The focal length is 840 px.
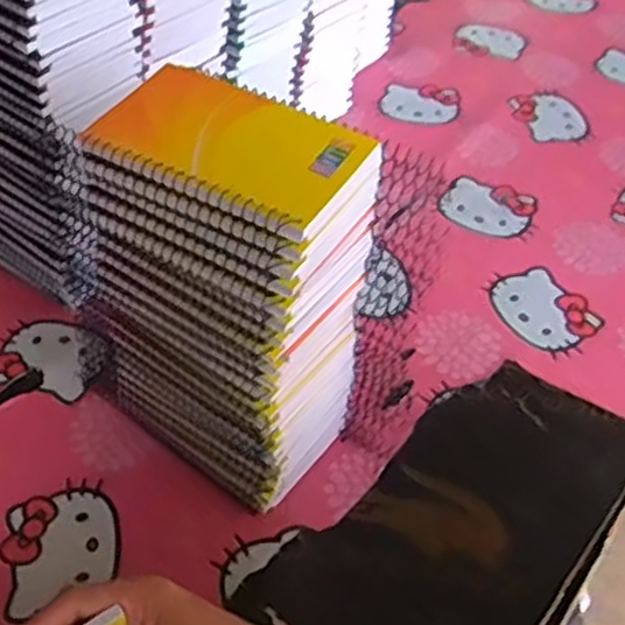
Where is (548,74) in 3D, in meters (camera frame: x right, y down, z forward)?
(0.262, -0.267, 0.956)

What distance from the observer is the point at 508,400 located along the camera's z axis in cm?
62.7

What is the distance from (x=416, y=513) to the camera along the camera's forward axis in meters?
0.562

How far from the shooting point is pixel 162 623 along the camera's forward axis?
1.353 feet

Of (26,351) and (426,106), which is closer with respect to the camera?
(26,351)

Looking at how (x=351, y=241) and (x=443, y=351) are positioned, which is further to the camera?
(x=443, y=351)

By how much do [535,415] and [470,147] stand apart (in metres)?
0.319

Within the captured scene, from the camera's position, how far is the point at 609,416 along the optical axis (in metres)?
0.629

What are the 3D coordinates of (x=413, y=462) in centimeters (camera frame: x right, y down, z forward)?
(6.7, 10.1, 58.3)

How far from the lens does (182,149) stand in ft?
1.318

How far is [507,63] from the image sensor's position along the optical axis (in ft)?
3.148

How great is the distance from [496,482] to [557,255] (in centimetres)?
24.4

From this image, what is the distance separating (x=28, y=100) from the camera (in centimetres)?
51.7

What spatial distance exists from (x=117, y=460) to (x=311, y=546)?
140 millimetres

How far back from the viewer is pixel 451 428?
23.83 inches

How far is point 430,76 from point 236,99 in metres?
0.531

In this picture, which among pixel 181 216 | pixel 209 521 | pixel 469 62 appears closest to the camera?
pixel 181 216

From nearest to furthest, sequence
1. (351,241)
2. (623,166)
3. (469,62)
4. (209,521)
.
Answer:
(351,241)
(209,521)
(623,166)
(469,62)

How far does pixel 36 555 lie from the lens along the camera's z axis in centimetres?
50.9

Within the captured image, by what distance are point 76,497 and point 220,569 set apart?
4.15 inches

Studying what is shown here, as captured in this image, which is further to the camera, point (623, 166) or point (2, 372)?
point (623, 166)

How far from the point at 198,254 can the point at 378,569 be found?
0.239 m

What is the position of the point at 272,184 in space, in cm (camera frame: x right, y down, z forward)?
(-1.9, -6.0, 39.4)
